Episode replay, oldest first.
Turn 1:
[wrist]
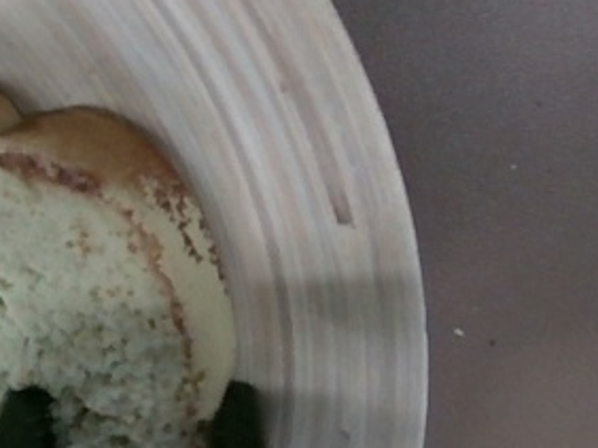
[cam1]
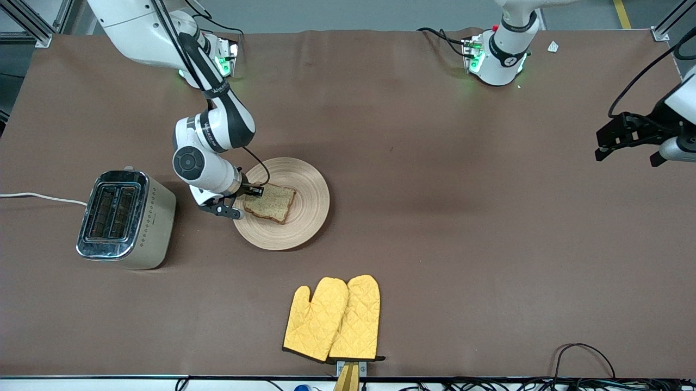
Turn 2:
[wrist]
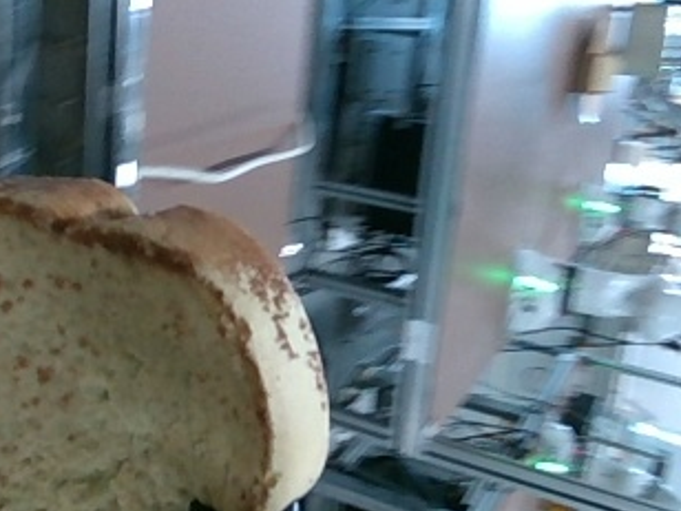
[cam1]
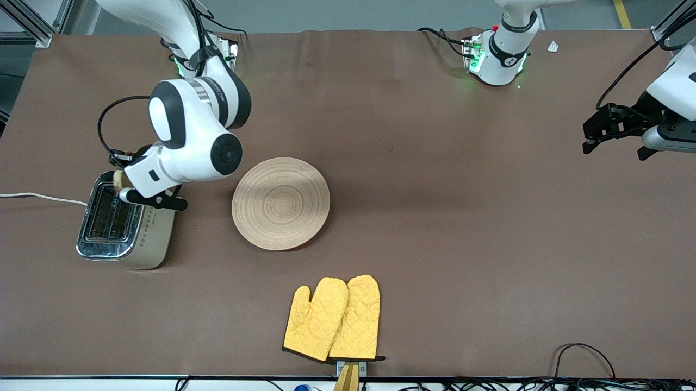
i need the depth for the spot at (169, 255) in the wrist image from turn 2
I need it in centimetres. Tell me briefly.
13.7cm.
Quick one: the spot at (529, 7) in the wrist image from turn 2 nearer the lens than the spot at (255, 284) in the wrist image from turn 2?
no
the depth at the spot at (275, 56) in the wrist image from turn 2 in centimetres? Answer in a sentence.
Its depth is about 80.9cm.
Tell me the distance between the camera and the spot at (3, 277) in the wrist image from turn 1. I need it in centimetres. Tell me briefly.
15.1cm or so.
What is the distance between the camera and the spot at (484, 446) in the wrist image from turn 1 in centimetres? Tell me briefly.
Close to 20.5cm.
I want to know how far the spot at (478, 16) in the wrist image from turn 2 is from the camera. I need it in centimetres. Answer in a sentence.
The depth is 142.4cm.
